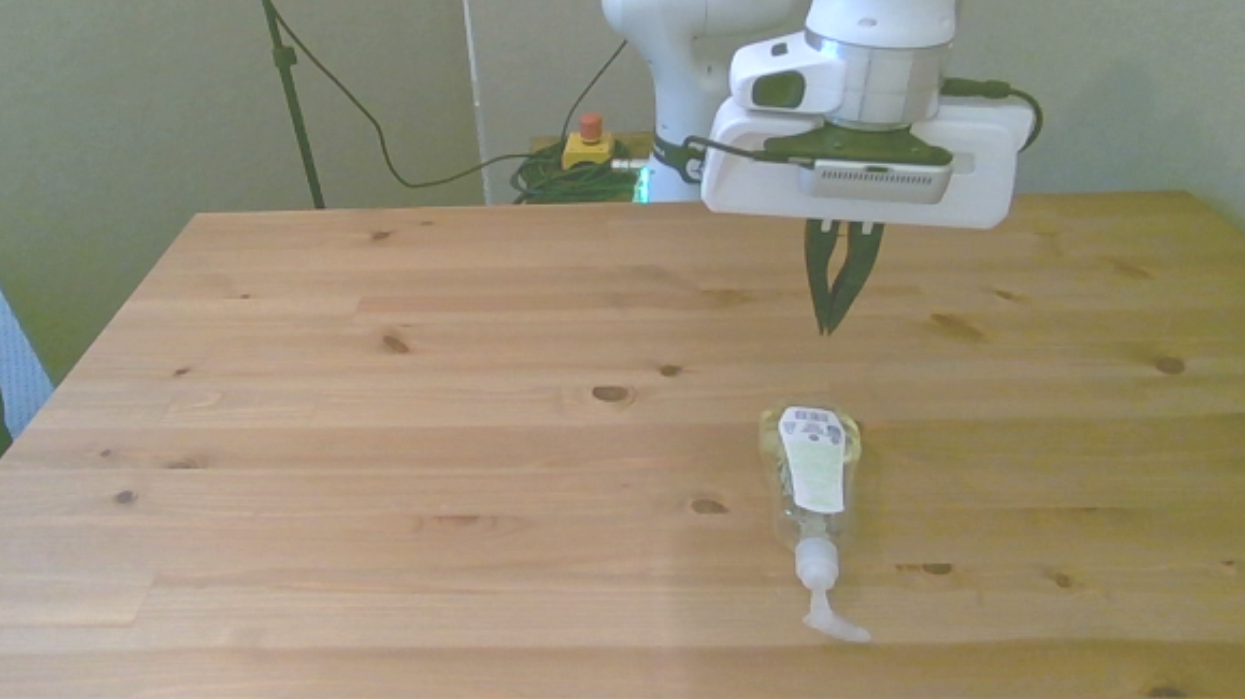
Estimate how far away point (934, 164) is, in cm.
54.5
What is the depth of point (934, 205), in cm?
55.6
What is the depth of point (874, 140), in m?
0.53
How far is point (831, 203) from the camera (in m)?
0.57
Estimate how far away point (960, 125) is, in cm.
52.8
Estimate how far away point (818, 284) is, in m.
0.61
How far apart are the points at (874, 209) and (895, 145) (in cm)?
4.5
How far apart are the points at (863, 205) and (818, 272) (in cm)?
6.1
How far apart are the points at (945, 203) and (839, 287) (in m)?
0.09
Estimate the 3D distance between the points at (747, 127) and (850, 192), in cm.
8.3
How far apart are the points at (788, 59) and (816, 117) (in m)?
0.04
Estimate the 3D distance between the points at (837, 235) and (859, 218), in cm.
1.8
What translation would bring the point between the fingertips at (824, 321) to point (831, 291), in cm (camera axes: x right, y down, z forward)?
-0.3, -2.3, -2.6
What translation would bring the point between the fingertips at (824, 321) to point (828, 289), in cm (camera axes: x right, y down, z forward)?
-0.5, -2.5, -2.7
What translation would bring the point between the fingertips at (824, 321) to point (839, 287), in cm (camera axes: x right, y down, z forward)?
0.2, -2.6, -2.9
